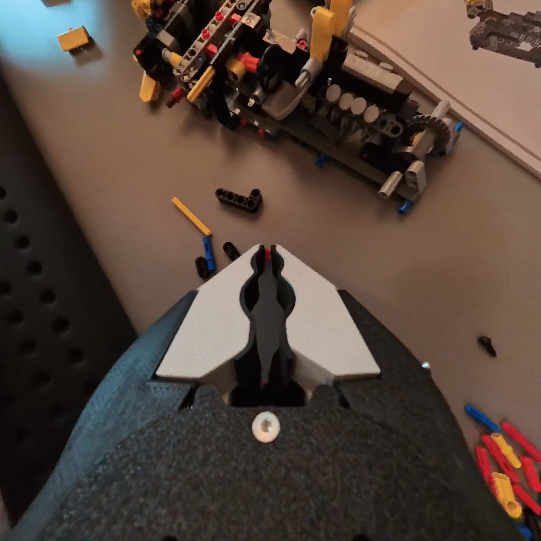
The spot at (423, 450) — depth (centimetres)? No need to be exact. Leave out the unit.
5
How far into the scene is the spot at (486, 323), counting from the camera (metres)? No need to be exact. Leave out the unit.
0.14
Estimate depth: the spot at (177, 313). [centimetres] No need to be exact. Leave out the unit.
8
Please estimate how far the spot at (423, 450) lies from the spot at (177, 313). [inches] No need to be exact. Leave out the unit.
3
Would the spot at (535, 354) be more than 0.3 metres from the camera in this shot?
No
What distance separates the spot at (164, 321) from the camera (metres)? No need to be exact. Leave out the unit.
0.08
